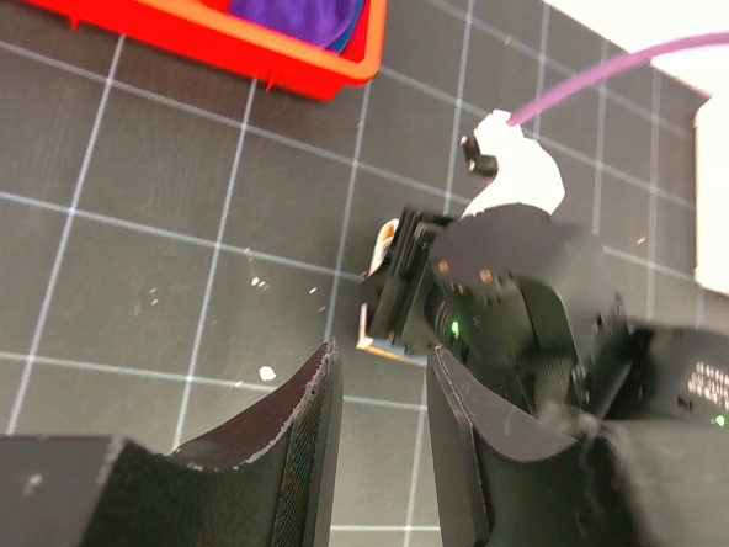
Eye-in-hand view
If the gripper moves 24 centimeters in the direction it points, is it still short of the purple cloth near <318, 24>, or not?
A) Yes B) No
A
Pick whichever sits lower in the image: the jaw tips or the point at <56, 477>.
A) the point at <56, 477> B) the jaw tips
A
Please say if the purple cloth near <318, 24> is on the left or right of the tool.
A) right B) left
B
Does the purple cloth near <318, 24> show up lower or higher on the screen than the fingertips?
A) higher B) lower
A
